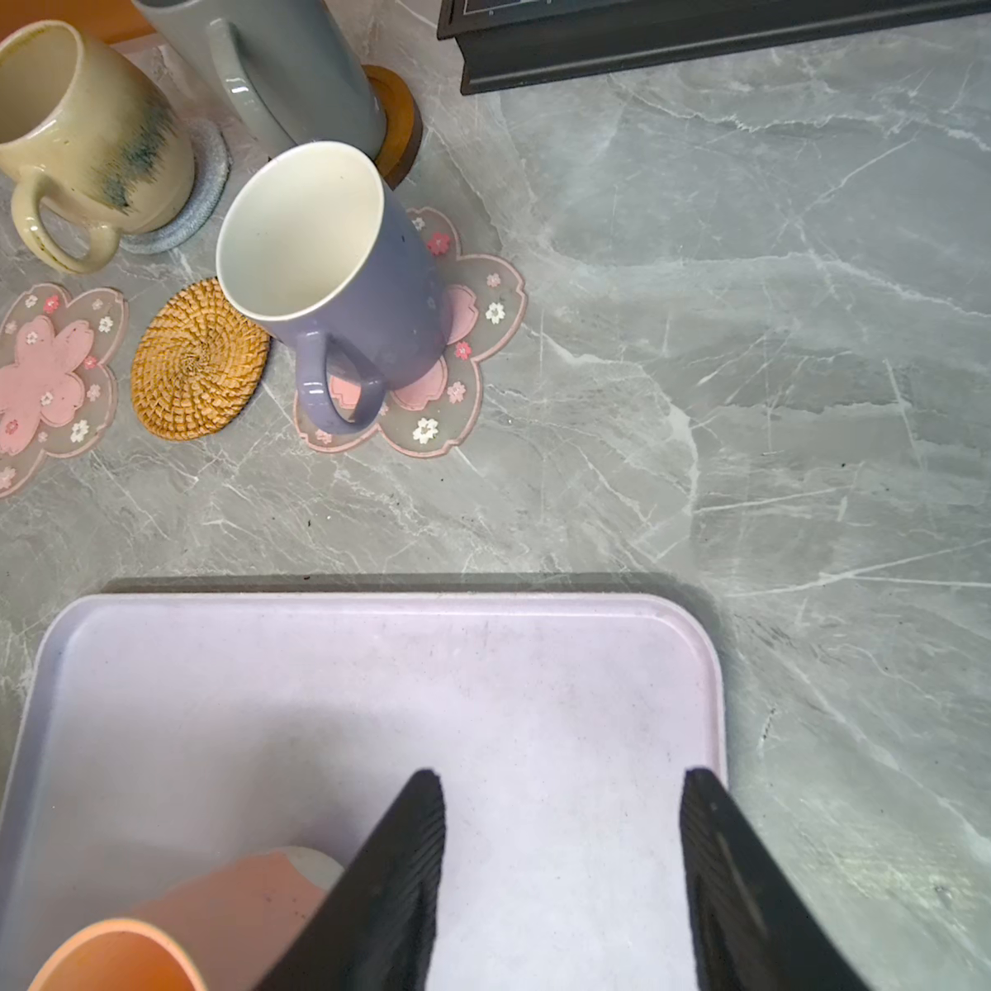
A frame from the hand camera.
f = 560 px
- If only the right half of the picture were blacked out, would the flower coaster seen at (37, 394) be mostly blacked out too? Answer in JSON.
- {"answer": "no"}
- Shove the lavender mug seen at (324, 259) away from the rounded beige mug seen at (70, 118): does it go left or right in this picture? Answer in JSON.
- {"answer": "right"}
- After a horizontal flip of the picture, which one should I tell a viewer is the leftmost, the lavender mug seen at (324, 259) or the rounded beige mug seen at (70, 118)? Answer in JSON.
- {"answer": "the lavender mug"}
